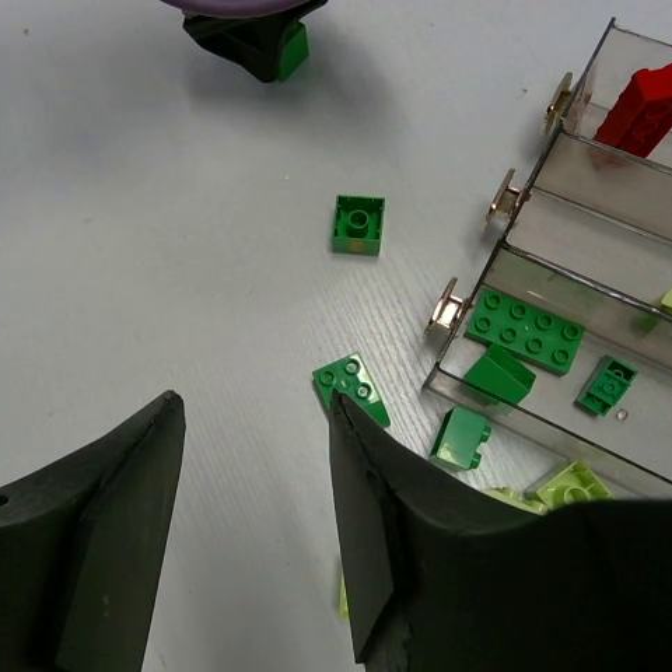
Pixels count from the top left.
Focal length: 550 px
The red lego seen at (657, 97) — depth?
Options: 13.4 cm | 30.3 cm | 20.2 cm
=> 30.3 cm
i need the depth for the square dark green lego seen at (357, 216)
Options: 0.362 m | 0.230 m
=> 0.362 m
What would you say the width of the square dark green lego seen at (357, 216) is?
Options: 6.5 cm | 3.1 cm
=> 3.1 cm
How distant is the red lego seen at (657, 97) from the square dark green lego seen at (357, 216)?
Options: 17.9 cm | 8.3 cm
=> 17.9 cm
